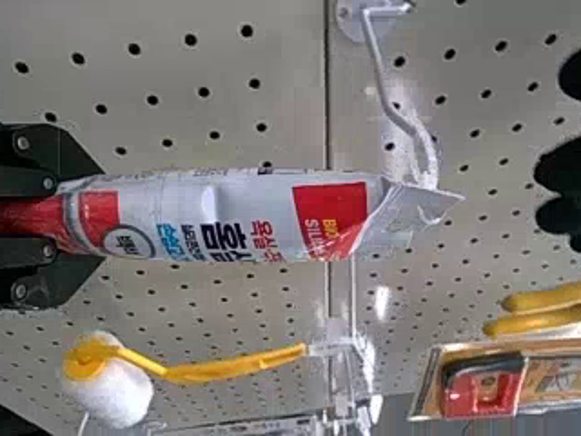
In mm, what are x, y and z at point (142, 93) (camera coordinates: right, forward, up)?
(-81, 210, 68)

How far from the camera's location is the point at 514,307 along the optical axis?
0.246 metres

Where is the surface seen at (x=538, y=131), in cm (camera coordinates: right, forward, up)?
(16.7, 27.1, 5.8)

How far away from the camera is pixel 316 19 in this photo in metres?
0.197

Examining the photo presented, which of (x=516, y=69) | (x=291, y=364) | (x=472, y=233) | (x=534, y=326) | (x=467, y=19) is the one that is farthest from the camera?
(x=291, y=364)

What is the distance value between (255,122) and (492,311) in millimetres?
361

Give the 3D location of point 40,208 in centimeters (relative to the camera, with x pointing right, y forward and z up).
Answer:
(-7.4, 11.2, 0.3)

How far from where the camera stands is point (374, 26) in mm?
202

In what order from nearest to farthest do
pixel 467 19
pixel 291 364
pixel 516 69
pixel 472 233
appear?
pixel 467 19 < pixel 516 69 < pixel 472 233 < pixel 291 364

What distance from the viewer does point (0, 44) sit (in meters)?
0.182

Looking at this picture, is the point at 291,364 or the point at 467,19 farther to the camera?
the point at 291,364

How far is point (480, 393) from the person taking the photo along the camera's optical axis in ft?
1.312

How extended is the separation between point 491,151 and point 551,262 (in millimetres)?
181

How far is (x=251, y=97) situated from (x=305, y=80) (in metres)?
0.032

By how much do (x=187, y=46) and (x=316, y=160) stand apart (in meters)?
0.106

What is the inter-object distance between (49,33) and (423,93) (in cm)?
20.3

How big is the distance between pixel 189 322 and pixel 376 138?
24.9 centimetres

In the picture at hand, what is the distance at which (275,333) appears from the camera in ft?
1.362

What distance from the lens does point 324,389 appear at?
1.779 ft

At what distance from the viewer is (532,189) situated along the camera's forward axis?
311mm

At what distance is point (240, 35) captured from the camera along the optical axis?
0.647ft

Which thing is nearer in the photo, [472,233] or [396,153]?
[396,153]

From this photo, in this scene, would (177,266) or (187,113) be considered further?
(177,266)
